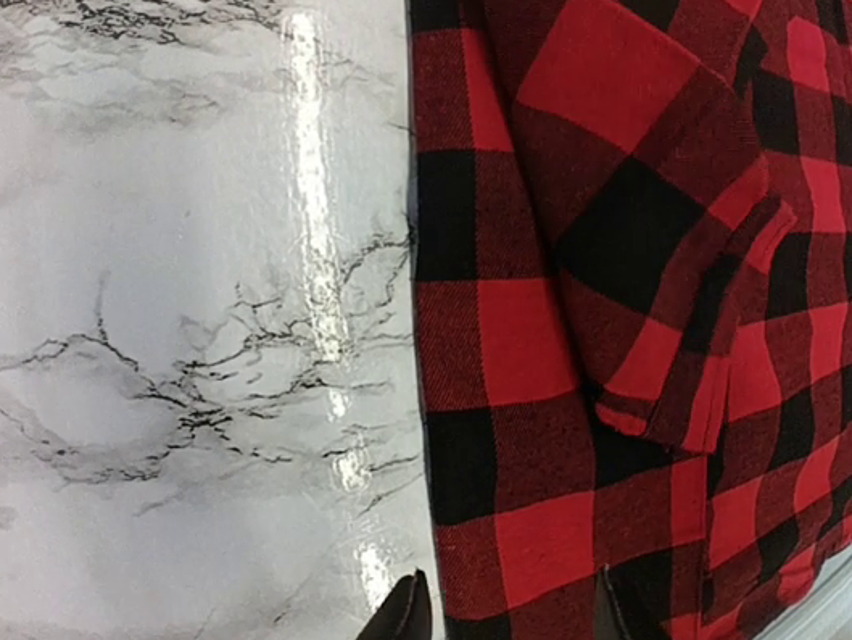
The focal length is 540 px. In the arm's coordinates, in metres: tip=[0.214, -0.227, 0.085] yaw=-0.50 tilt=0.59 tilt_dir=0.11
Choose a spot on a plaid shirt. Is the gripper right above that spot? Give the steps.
Plaid shirt: pixel (670, 112)
Going straight down, the gripper lands at: (391, 467)
Gap right in the picture ~ 0.069 m
Gap up in the picture ~ 0.104 m
Picture right, in the arm's axes = (cos(yaw), sin(yaw)) = (cos(-0.50), sin(-0.50)) = (0.878, -0.479)
Picture up, in the arm's axes = (-sin(yaw), cos(yaw)) = (0.479, 0.878)
Move = gap right * picture right + gap up * picture up = 0.069 * (0.878, -0.479) + 0.104 * (0.479, 0.878) = (0.110, 0.058) m
New position = tip + move = (0.214, -0.227) + (0.110, 0.058) = (0.324, -0.169) m
Length of the move = sqrt(0.110**2 + 0.058**2) = 0.124 m
Lined up (within 0.02 m)? 0.124 >= 0.02, so no
